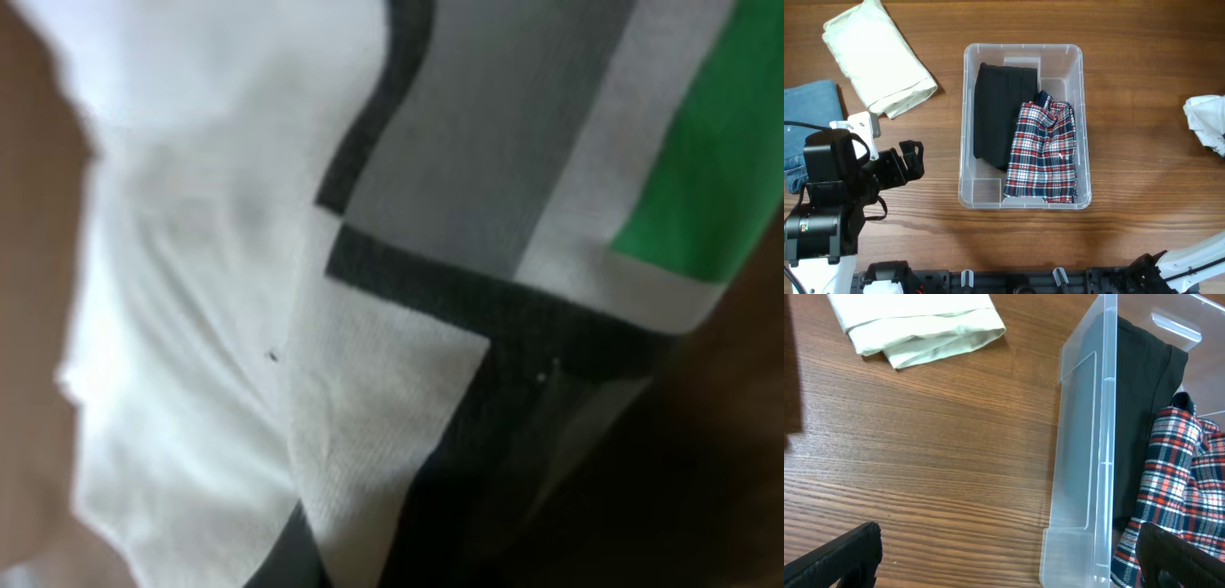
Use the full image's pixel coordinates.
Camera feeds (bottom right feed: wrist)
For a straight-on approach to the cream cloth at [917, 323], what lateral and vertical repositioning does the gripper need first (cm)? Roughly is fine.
11 to the left / 6 up

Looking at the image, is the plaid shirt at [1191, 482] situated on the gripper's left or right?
right

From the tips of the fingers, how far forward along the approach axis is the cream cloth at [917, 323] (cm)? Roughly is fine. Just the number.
25

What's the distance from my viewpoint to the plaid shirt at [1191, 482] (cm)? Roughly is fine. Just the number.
34

